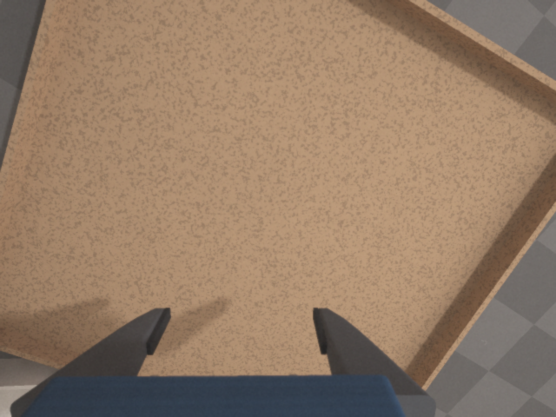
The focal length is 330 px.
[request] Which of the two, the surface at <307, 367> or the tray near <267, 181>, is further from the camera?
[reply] The surface at <307, 367>.
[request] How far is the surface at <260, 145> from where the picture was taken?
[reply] About 16.7 centimeters.
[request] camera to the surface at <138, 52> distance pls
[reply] About 15.2 centimeters.
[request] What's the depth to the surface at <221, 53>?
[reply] About 15.4 centimeters.
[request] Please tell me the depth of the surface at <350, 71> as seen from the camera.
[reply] About 15.9 centimeters.
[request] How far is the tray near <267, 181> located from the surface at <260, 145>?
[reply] About 1.9 centimeters.
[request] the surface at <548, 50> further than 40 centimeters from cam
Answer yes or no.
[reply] No.
